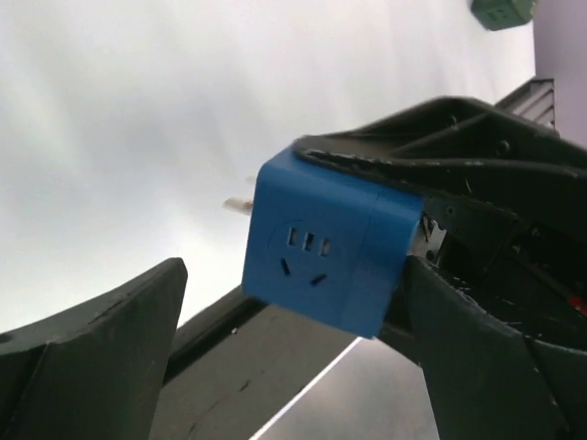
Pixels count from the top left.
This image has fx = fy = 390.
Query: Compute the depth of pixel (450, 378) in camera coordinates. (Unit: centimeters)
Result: I'd say 10.4 cm.
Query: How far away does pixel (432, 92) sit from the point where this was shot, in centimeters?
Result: It's about 48.8 cm away.
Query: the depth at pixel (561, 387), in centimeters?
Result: I'd estimate 6.0 cm.
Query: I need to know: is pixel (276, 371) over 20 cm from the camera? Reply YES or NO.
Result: YES
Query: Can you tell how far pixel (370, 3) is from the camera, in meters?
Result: The depth is 0.398 m.
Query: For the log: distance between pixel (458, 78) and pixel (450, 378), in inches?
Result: Around 19.8 in.
